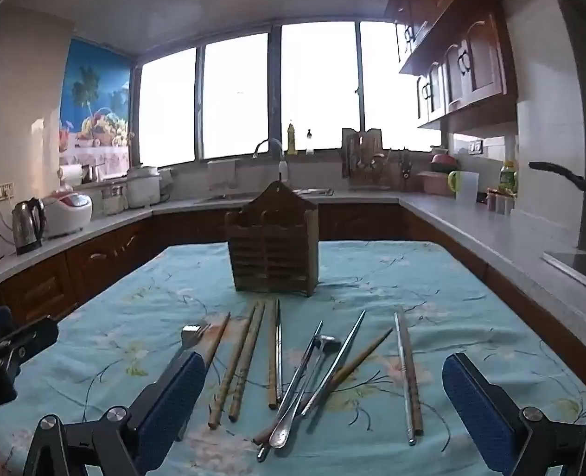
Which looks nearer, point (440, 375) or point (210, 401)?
point (210, 401)

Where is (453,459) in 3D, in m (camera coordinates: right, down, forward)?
(0.120, 0.167, 0.143)

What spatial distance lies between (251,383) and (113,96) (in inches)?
97.83

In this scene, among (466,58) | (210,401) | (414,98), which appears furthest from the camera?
(414,98)

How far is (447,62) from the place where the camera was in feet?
3.926

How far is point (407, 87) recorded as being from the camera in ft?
6.226

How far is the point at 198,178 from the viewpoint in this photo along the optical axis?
2081 mm

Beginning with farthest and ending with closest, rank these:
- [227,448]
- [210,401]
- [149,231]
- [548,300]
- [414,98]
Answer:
[414,98], [149,231], [548,300], [210,401], [227,448]

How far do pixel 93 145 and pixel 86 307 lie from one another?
1941mm

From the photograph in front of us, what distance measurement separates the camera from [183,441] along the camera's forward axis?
0.173 meters

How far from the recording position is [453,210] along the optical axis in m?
1.051

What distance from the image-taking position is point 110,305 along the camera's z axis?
1.272 feet

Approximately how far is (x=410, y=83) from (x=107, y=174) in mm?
2423

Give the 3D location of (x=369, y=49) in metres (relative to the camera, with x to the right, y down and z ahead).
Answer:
(0.557, -1.547, 1.884)

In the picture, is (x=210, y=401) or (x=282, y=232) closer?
(x=210, y=401)

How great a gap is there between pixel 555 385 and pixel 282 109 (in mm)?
2252

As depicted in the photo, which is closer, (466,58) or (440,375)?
(440,375)

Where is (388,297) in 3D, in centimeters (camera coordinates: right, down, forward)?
(15.8, 9.8, 44.7)

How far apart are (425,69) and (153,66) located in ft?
7.579

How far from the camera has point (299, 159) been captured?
6.477 feet

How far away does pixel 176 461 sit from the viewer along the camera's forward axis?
151mm

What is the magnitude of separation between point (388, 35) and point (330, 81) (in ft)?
2.239

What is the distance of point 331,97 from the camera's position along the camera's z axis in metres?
2.012
